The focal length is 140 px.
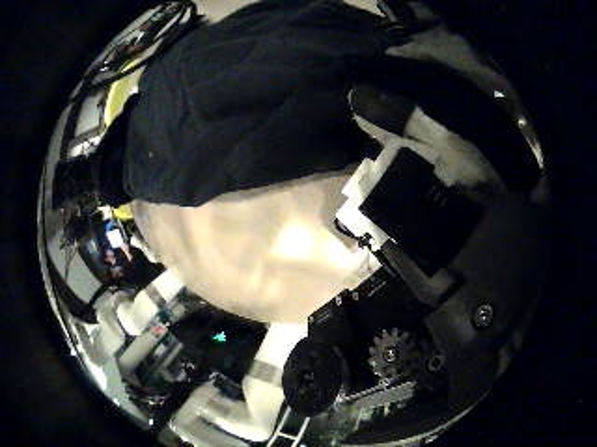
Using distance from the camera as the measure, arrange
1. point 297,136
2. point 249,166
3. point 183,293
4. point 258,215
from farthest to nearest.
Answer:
point 183,293 > point 258,215 > point 249,166 > point 297,136

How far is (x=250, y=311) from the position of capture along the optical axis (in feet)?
0.735

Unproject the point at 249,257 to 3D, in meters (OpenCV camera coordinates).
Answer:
(-0.055, 0.046, 0.162)

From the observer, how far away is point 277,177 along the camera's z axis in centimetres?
11.3

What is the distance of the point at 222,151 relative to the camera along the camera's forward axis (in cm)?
10.9

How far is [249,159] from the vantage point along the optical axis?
106 millimetres

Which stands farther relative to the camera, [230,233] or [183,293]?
[183,293]

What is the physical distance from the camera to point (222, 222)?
154 mm

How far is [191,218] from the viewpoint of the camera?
175 millimetres

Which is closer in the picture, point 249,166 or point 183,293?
point 249,166

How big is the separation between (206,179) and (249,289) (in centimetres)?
16.1

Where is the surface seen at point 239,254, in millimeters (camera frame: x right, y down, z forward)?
(-68, 43, 166)

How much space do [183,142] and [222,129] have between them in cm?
5.8

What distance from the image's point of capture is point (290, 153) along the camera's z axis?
0.317 ft

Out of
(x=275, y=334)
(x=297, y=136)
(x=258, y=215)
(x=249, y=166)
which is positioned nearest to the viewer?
(x=297, y=136)

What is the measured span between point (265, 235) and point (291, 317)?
144mm

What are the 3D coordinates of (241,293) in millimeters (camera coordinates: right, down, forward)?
(-86, 120, 205)

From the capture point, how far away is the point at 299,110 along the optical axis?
0.079 m

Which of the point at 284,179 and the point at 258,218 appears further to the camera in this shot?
the point at 258,218

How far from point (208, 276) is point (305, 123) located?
278 mm

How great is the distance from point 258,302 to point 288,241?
0.139m

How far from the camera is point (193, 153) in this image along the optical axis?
11.5 cm

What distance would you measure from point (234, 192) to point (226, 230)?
50 mm
